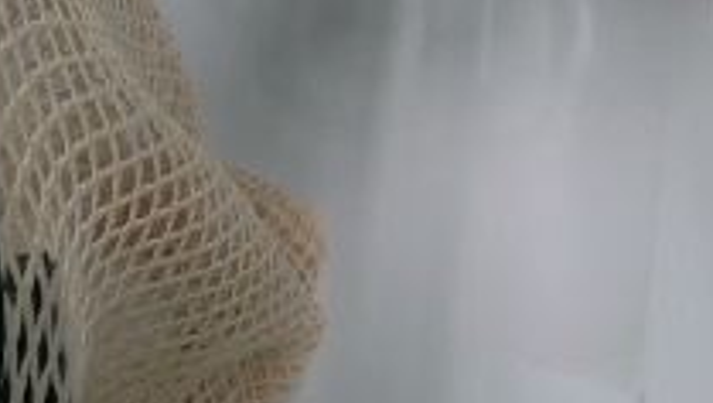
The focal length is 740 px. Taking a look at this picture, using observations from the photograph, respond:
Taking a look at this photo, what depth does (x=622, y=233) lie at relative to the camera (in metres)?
0.26

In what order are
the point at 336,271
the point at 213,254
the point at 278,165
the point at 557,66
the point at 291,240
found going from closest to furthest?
the point at 213,254, the point at 291,240, the point at 336,271, the point at 278,165, the point at 557,66

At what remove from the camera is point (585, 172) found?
270 mm

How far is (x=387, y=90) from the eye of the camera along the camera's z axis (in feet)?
0.95

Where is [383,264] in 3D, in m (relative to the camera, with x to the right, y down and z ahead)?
(0.009, 0.021, 0.249)

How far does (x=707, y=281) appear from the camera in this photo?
0.804ft

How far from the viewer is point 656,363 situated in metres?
0.23

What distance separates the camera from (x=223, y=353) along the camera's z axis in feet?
0.67

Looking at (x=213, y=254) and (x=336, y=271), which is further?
(x=336, y=271)

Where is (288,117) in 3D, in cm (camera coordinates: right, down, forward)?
(-2.6, -3.1, 28.4)

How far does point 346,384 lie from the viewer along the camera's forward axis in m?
0.23

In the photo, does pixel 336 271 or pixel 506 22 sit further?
pixel 506 22

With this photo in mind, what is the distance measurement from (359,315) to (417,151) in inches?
2.74

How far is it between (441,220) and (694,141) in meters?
0.10

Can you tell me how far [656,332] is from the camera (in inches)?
9.24

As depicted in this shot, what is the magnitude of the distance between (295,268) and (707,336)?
0.438ft

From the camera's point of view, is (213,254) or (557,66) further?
(557,66)

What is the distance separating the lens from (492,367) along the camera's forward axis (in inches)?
9.00

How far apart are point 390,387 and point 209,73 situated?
0.480 ft

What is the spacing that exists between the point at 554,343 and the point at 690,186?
0.274 ft

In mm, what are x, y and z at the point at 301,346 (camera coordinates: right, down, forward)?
(-17, 45, 226)

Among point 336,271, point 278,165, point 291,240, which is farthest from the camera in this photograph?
point 278,165

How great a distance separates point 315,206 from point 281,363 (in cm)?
6.4
